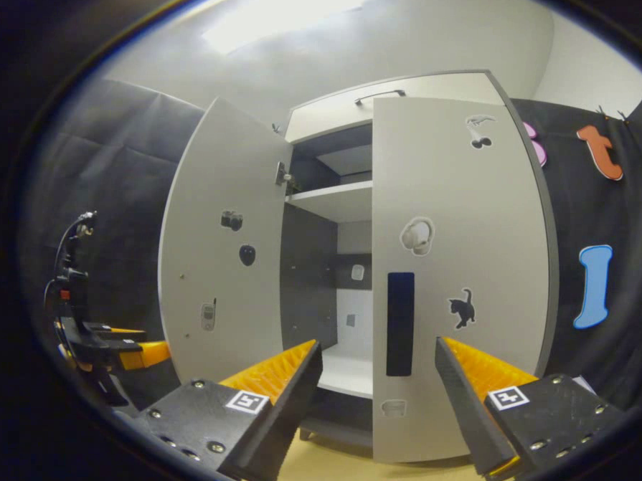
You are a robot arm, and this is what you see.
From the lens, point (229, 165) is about 16.3 inches away.
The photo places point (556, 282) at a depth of 7.9 inches.
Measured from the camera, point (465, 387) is 2.8 inches away.
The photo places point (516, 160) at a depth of 9.6 inches.
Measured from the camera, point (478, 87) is 12.1 inches away.
